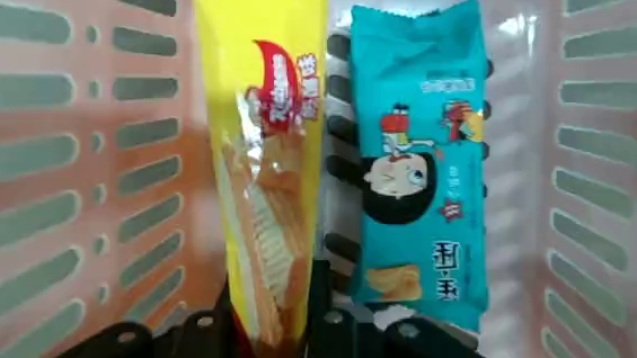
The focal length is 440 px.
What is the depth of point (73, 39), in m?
0.124
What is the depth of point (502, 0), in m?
0.184
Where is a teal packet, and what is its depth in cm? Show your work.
Position in the image: (419, 69)
Endpoints: (419, 17), (419, 311)
Apparent size = 311 - 17 = 294 px
Actual size: about 11.4 cm
Depth = focal length * actual size / apparent size = 440 * 11.4 / 294 = 17.1 cm
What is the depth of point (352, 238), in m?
0.202
